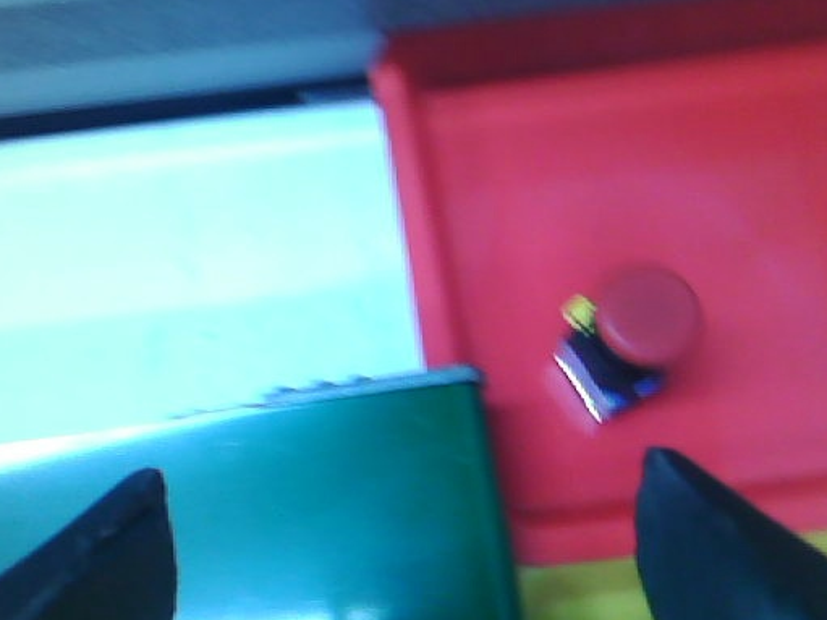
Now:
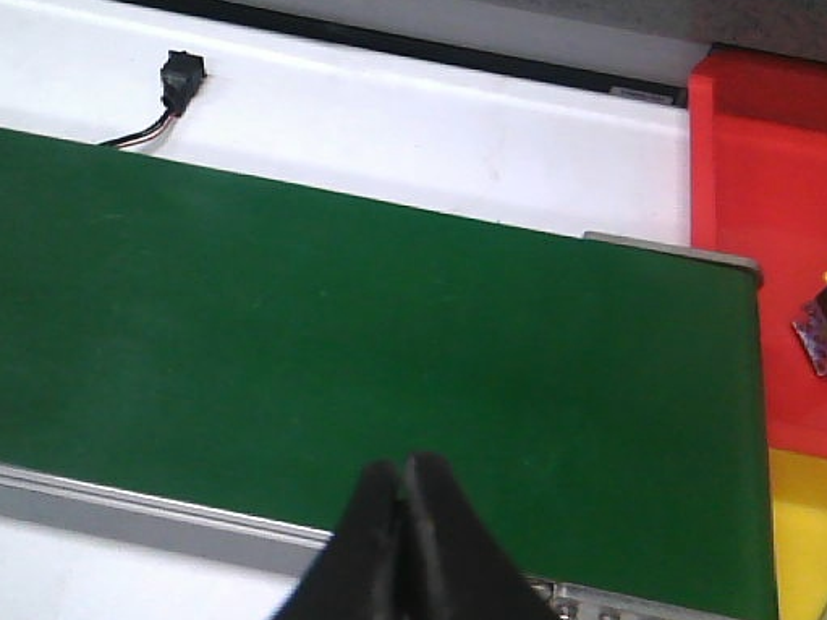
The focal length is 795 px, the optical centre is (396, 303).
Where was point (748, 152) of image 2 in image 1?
[469, 133]
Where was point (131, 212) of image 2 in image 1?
out of view
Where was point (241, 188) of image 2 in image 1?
out of view
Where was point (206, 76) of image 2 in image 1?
out of view
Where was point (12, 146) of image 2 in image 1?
out of view
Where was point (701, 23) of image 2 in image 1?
[349, 19]
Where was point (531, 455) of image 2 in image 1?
out of view
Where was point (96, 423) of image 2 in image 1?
out of view
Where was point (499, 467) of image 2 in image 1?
out of view
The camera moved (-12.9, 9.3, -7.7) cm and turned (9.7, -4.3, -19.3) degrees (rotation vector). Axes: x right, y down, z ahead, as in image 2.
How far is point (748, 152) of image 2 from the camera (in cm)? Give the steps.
Same point in image 1: (469, 133)
Lens distortion: small
Corrected for the turn = (469, 133) rotated by (-9.7, 4.3, 19.3) degrees = (556, 310)
Parallax in x = 556 - 748 = -192 px
Pixels from centre = 556 - 396 = 160 px
Depth = (focal length * move right - pixels from centre * move ahead) / parallax = (795 * (-12.9) - 160 * (-7.7)) / (-192) = (-10255.5 - (-1232)) / (-192) = -9023.5 / (-192) = 47.0 cm
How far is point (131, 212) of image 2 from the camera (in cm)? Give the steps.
Same point in image 1: out of view, so can't triangulate
Estimated depth ≈ 34.0 cm
